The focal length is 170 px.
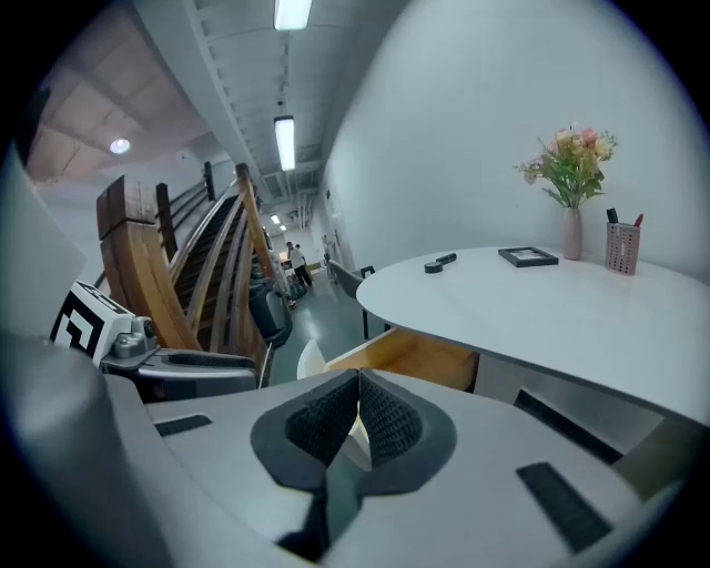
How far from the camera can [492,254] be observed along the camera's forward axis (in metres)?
0.463

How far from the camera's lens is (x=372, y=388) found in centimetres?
9.0

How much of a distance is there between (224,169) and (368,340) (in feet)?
16.605

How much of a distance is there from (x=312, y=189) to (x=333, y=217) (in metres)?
1.221

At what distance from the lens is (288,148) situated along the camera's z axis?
1.857 metres

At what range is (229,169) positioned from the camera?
3.088 meters

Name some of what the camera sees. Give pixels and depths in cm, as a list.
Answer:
- drawer (417,355): 47.4 cm

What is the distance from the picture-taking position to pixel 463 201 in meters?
0.665

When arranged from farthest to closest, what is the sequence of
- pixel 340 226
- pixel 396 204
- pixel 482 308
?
pixel 340 226, pixel 396 204, pixel 482 308

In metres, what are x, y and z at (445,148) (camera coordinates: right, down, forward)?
(0.423, -0.655, 0.624)

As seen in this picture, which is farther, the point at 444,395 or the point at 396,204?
the point at 396,204

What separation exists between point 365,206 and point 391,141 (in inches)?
30.61

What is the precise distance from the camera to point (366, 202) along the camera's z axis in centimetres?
163.6

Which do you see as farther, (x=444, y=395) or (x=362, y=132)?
(x=362, y=132)

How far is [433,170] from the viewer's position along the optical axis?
2.474 ft

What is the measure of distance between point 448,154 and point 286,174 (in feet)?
10.915

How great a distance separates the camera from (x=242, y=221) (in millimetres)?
1687

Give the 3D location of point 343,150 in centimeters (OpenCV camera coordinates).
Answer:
(-17.3, -163.4, 173.5)
